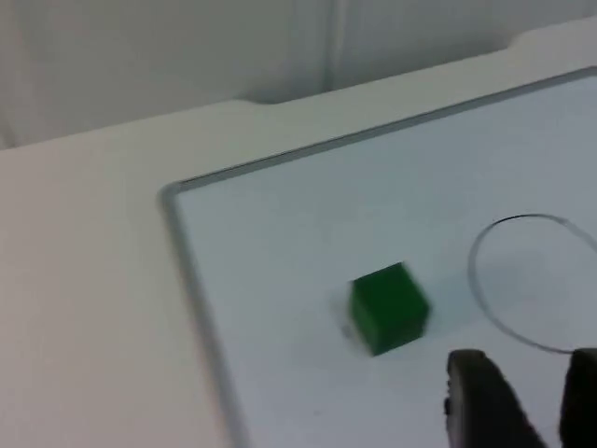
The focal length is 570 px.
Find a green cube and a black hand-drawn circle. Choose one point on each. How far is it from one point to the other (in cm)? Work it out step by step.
Green cube: at (389, 306), depth ≈ 45.5 cm
Black hand-drawn circle: at (532, 281), depth ≈ 53.0 cm
Gap in the image plane ≈ 14.3 cm
Depth gap = 53.0 - 45.5 = 7.5 cm
Distance = √(gap in the image plane² + depth gap²) = √(14.3² + 7.5²) = 16.1 cm
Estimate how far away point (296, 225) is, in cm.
57.7
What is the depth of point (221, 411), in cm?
45.2
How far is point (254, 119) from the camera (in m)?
0.69
